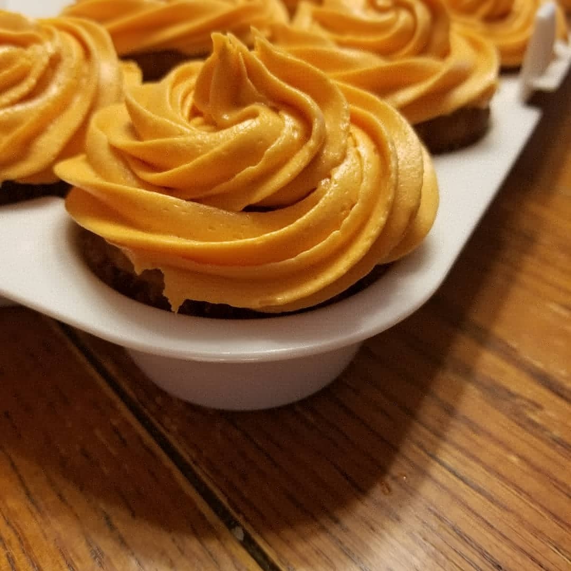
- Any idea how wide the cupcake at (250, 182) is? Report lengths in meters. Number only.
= 0.075
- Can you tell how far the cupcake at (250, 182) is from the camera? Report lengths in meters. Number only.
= 0.185
